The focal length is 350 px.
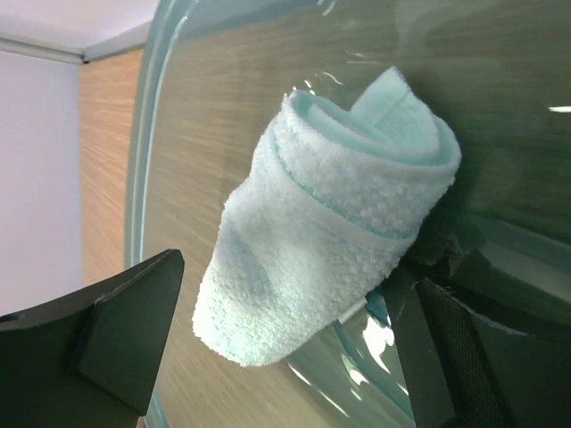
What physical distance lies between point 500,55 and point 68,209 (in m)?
0.856

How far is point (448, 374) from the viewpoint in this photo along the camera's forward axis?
0.292 ft

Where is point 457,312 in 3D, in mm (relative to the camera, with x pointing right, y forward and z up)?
(42, 85, -24)

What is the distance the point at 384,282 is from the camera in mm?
145

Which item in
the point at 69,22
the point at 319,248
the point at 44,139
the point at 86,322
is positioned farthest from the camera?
the point at 44,139

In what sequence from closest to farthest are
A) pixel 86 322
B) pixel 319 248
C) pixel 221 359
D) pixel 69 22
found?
pixel 86 322
pixel 319 248
pixel 221 359
pixel 69 22

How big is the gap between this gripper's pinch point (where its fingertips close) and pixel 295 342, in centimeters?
3.7

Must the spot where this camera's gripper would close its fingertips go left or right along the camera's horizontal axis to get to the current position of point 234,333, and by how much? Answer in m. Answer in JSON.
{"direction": "left", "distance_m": 0.020}

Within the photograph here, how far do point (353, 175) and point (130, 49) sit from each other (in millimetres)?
449

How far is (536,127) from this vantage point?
0.116m

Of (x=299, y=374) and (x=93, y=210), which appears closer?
(x=299, y=374)

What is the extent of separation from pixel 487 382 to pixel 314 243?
0.205 ft

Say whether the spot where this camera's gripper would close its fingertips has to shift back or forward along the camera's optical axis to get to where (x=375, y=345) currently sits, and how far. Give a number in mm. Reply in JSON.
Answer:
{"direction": "forward", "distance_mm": 24}

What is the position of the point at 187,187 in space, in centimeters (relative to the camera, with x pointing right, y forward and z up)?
(-9.2, 32.4, 2.4)

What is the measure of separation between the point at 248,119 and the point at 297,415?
0.199 m

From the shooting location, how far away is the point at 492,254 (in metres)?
0.129

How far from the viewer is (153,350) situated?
0.385 feet

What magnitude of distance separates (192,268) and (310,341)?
0.525ft

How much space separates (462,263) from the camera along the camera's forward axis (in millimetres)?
138

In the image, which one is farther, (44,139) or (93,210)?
(44,139)

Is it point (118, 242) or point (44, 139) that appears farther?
point (44, 139)

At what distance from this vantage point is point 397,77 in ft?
0.437

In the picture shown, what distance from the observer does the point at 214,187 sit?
285mm

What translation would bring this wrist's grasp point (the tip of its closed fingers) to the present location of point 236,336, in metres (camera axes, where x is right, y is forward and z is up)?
(-0.019, 0.001, -0.035)

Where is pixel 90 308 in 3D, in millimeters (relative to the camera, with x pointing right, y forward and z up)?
(-46, 81, -22)

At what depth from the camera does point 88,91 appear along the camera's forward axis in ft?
1.975

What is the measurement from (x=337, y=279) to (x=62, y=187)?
808 millimetres
